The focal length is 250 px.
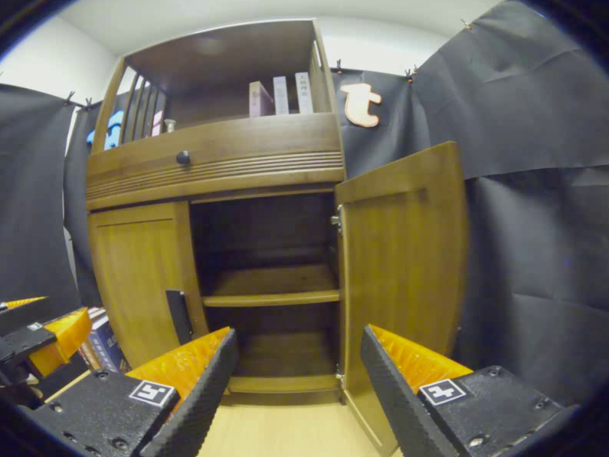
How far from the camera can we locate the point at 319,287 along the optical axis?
482 millimetres

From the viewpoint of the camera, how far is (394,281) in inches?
9.90

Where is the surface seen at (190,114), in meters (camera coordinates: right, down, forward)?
(-0.421, -0.488, 0.748)

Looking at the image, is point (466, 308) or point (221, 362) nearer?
point (221, 362)

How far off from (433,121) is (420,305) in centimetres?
108.3

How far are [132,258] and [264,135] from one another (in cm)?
37.9

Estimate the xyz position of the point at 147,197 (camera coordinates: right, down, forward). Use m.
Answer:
(-0.298, -0.070, 0.392)

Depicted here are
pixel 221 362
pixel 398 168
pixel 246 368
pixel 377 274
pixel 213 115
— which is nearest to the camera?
pixel 221 362

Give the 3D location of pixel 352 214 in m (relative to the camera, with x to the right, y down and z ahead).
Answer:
(0.073, -0.024, 0.363)

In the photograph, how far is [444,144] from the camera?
0.152 metres

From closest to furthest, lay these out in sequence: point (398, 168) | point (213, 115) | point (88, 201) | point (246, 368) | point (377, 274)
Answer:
1. point (398, 168)
2. point (377, 274)
3. point (88, 201)
4. point (246, 368)
5. point (213, 115)

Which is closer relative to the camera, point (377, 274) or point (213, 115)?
point (377, 274)

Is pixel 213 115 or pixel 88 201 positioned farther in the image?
pixel 213 115

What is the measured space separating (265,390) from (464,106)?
123.0cm

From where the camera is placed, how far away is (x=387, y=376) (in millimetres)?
91

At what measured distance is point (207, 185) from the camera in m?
0.397

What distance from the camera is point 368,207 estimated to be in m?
0.309

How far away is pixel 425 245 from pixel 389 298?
0.101 meters

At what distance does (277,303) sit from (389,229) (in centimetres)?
27.0

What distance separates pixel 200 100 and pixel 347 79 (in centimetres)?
69.8

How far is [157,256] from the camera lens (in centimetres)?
40.8

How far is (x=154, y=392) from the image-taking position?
0.189 feet

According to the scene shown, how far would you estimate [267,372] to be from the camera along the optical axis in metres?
0.545
